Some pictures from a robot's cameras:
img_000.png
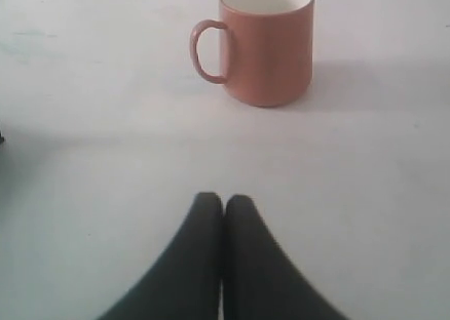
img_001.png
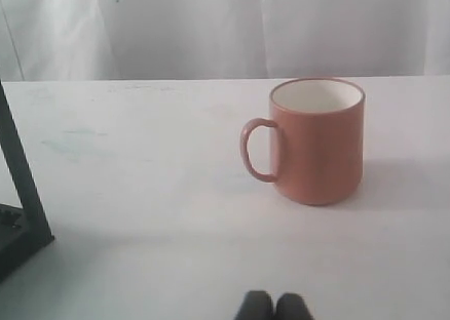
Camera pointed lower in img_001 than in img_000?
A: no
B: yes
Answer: A
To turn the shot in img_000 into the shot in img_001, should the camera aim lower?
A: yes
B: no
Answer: B
